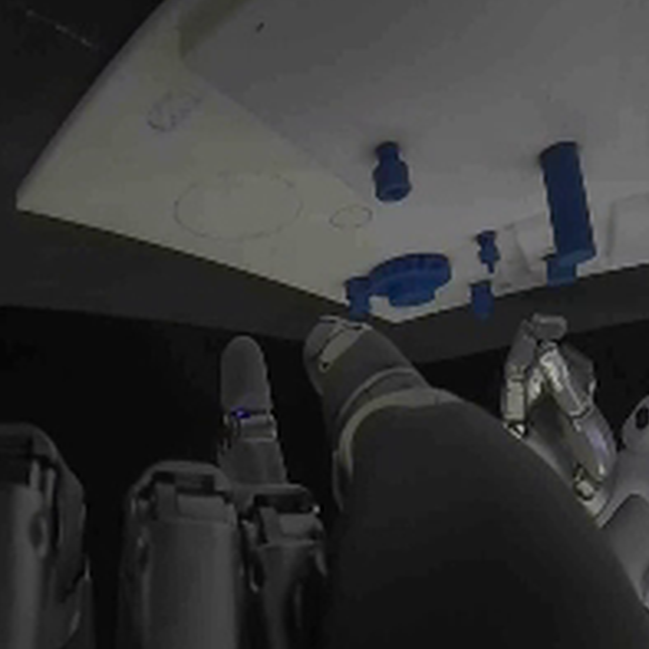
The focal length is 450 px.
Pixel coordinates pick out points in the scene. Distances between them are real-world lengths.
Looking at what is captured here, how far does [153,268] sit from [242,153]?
0.413 ft

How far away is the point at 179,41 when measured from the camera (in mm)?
112

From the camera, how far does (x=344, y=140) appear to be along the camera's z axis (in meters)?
0.153

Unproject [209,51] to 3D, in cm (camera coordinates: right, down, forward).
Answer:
(-2.9, -5.8, 10.8)

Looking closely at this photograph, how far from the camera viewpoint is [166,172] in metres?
0.177

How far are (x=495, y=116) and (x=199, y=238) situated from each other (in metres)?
0.158

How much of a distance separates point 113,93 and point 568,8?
13.4cm

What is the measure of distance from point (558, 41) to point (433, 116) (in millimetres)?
46

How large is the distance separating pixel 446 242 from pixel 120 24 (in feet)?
0.727

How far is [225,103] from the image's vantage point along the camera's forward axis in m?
0.148

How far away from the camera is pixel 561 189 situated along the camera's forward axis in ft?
0.523

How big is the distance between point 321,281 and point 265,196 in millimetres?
125

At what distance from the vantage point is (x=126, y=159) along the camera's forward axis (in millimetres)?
163

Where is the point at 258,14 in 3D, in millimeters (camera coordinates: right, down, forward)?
(-16, -61, 100)

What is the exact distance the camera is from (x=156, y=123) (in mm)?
149

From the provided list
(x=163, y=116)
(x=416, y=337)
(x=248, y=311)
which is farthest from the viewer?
(x=416, y=337)

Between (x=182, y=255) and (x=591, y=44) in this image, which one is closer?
(x=591, y=44)

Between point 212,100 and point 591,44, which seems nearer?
point 591,44

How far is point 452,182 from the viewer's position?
0.187 m

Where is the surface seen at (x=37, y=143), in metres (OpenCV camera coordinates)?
(-0.109, -0.061, 0.149)

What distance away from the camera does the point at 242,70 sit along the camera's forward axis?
4.57 inches

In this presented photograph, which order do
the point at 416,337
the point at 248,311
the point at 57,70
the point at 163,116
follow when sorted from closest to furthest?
the point at 57,70, the point at 163,116, the point at 248,311, the point at 416,337

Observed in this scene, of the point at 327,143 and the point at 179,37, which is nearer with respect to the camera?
the point at 179,37
